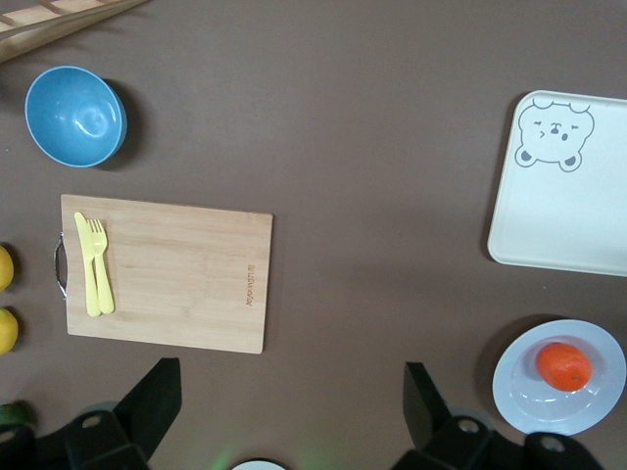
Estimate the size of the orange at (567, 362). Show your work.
Physical size ≈ 7.5 cm
Opposite edges: (547, 383), (580, 350)
Apparent size = √((580 − 547)² + (383 − 350)²) = 47 px
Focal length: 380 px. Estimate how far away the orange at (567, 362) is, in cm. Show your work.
Depth = focal length × physical size / apparent size = 380 × 7.5 / 47 = 60.6 cm
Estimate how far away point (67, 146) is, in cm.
55.2
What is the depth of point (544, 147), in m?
0.578
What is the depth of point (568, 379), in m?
0.597
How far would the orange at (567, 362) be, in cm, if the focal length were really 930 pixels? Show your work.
Depth = focal length × physical size / apparent size = 930 × 7.5 / 47 = 148.4 cm
